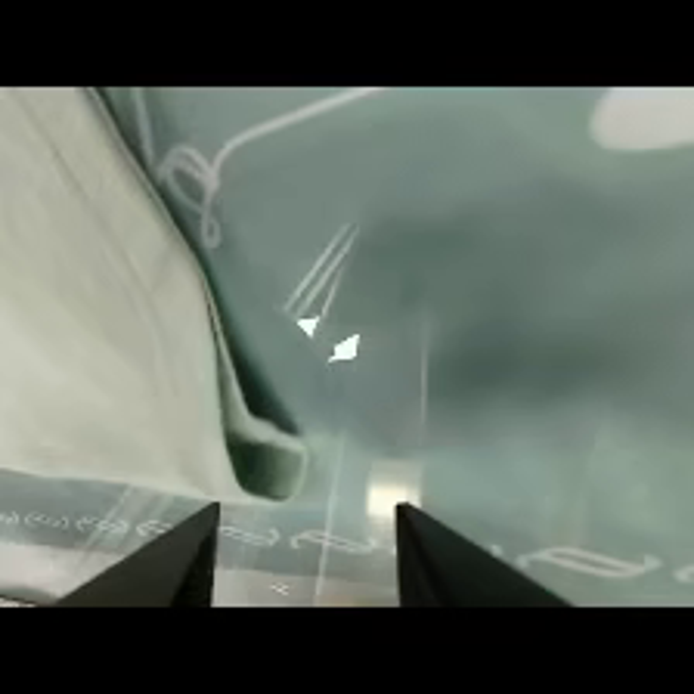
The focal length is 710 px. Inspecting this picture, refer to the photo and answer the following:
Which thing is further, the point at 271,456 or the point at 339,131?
the point at 271,456

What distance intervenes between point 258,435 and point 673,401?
0.373 ft

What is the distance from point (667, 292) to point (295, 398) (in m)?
0.10

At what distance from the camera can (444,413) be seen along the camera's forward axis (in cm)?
17.5

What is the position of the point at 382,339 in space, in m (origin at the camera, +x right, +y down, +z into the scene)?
(0.019, -0.011, 0.166)

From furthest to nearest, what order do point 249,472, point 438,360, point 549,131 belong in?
point 249,472
point 438,360
point 549,131

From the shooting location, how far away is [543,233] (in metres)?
0.13

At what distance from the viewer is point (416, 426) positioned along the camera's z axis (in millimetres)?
183

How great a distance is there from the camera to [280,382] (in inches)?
7.59

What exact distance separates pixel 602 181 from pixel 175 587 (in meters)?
0.11

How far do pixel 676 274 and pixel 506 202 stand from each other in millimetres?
32

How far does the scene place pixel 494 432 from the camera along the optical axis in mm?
173

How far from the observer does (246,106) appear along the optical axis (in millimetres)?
137

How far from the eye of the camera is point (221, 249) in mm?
166

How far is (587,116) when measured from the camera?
11.3 centimetres

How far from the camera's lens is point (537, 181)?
0.12 meters

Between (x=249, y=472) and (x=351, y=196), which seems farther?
(x=249, y=472)

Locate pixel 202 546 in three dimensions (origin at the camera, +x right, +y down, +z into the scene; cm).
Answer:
(-2.4, 3.9, 17.0)

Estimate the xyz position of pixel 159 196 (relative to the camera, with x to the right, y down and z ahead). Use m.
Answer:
(-0.032, -0.043, 0.162)

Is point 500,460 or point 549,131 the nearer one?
point 549,131

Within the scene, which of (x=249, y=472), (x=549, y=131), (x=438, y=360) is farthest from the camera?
(x=249, y=472)

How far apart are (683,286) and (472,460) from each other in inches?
2.82

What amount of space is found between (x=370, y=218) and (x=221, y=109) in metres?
0.04
